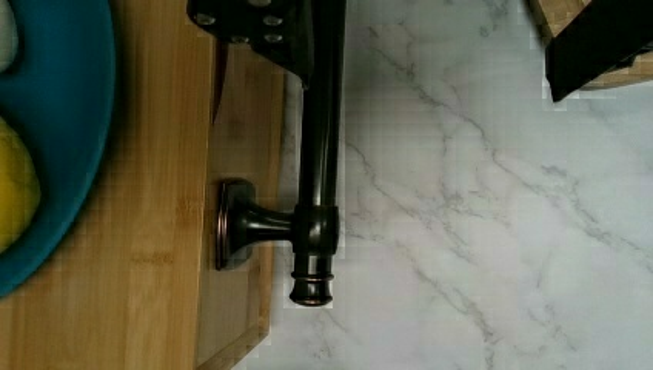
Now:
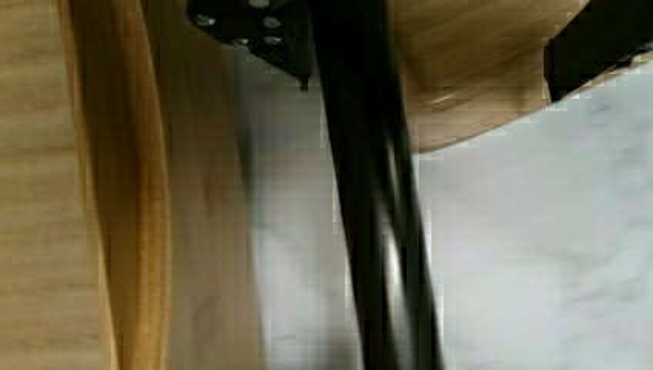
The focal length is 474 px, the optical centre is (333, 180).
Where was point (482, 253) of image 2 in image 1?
[612, 163]
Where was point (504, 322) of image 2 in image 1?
[617, 209]
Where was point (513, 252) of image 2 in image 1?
[633, 165]
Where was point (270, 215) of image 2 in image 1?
[473, 114]
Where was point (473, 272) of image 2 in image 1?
[603, 173]
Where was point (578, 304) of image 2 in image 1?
out of view
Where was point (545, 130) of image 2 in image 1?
out of view
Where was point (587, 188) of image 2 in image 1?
out of view
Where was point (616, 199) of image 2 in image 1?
out of view
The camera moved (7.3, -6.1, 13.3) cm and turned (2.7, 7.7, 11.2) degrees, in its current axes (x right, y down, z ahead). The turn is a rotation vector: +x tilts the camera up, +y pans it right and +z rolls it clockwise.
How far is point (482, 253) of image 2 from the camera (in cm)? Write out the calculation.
Match in image 1: (612, 163)
Lens distortion: small
Corrected for the turn = (612, 163) rotated by (-2.7, -7.7, -11.2) degrees = (526, 141)
Shift in y = 141 - 253 = -112 px
Pixels from centre = 141 - 180 = -39 px
Depth = (focal length * move down - pixels from centre * move ahead) / shift = (474 * (-6.1) - (-39) * 13.3) / (-112) = (-2891.4 - (-518.7)) / (-112) = -2372.7 / (-112) = 21.2 cm
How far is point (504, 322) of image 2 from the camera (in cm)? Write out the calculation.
Match in image 1: (617, 209)
Lens distortion: small
Corrected for the turn = (617, 209) rotated by (-2.7, -7.7, -11.2) degrees = (539, 182)
Shift in y = 182 - 322 = -140 px
Pixels from centre = 182 - 180 = 2 px
Depth = (focal length * move down - pixels from centre * move ahead) / shift = (474 * (-6.1) - 2 * 13.3) / (-140) = (-2891.4 - 26.6) / (-140) = -2918 / (-140) = 20.8 cm
